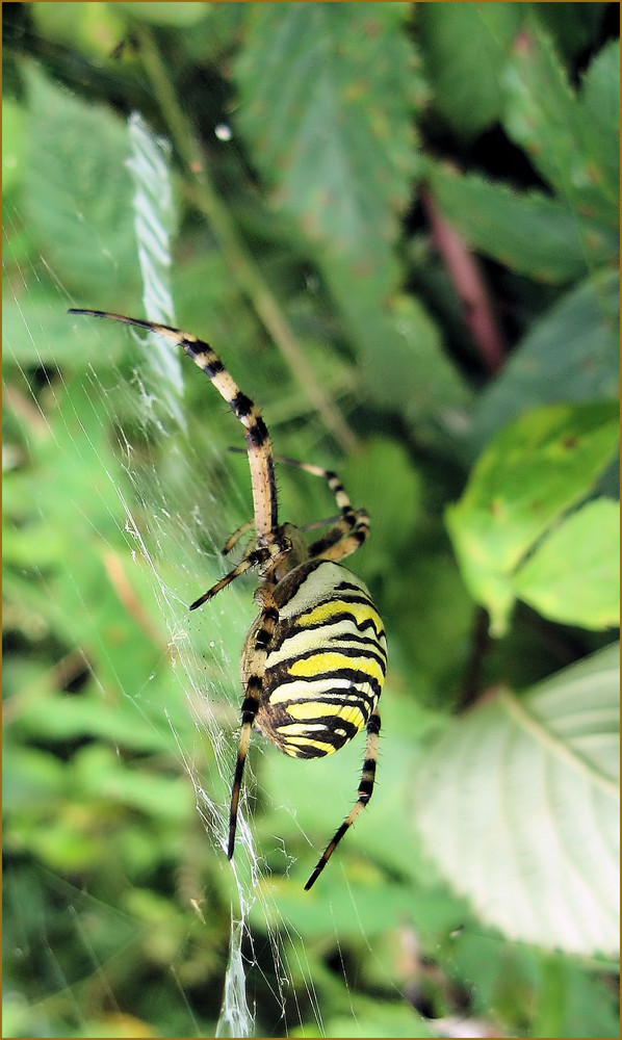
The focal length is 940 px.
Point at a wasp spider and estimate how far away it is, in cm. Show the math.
Pixel: (299, 614)
Opposite edges: (199, 339), (348, 826)
Span in pixels = √((348 − 199)² + (826 − 339)²) = 509 px
Actual span ≈ 3.4 cm
Depth = focal length × actual span / span in pixels = 940 × 3.4 / 509 = 6.3 cm
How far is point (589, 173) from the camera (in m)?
0.082
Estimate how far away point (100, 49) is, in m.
0.091
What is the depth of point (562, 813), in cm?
8.4
